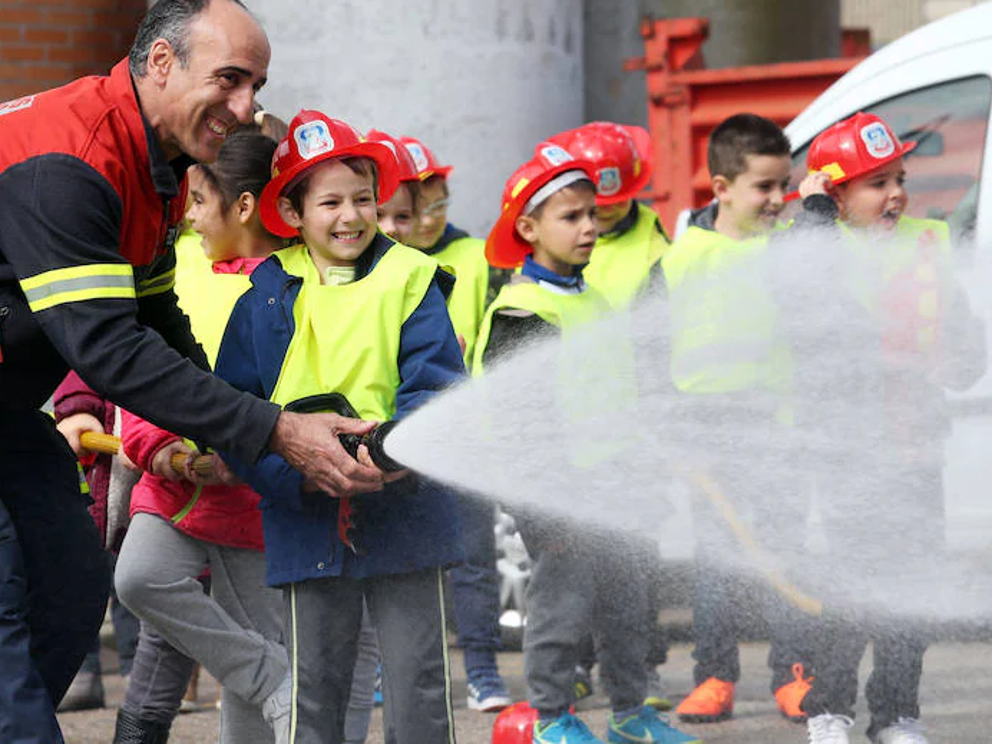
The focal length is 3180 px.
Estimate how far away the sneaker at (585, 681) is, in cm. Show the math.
Opposite edges: (582, 665), (583, 700)
Actual size parallel to the image plane ≈ 12.1 cm
Size in pixels = √((583 − 582)² + (700 − 665)²) = 35 px
Distance from the camera = focal length × actual size / size in pixels = 3180 × 12.1 / 35 = 1099.4 cm
